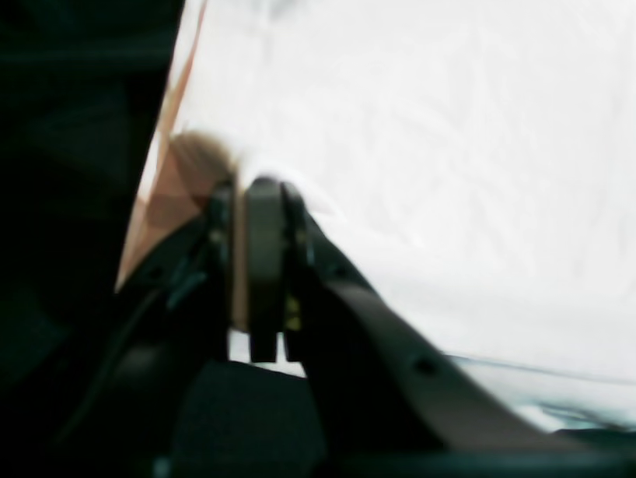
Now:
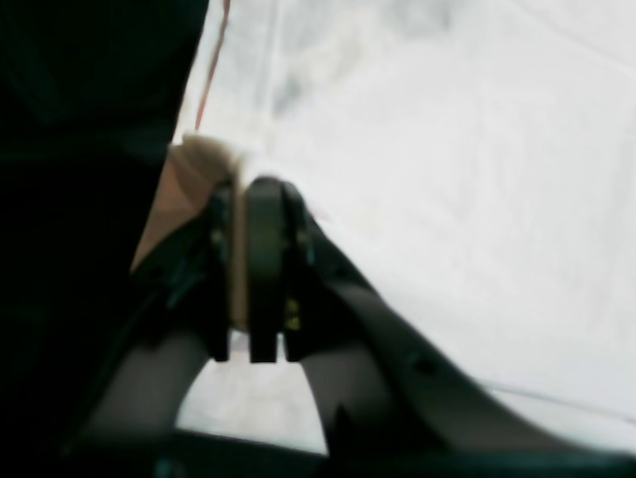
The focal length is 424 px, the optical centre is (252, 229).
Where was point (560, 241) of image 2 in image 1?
[552, 145]
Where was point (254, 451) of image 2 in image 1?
hidden
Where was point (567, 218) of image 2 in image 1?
[558, 123]
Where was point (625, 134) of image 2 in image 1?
[616, 45]
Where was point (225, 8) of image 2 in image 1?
out of view
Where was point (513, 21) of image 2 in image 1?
out of view
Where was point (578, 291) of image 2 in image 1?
[569, 192]
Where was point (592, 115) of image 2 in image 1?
[582, 26]
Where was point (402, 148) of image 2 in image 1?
[395, 55]
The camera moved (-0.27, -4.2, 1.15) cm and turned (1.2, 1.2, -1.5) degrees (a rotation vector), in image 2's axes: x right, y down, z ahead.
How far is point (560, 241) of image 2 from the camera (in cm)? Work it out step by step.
Match in image 1: (552, 145)
Lens distortion: small
Without the rotation = (552, 145) rotated by (-1.2, -1.2, 1.5) degrees = (540, 163)
Disparity in y = 163 - 241 = -78 px
Pixels from centre = 163 - 229 = -66 px
Depth = (focal length × move down - pixels from centre × move ahead) / disparity = (424 × (-4.2) - (-66) × 1.15) / (-78) = (-1780.8 - (-75.9)) / (-78) = -1704.9 / (-78) = 21.9 cm
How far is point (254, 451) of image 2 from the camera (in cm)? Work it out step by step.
Match in image 1: hidden, so can't triangulate
Depth ≈ 16.0 cm
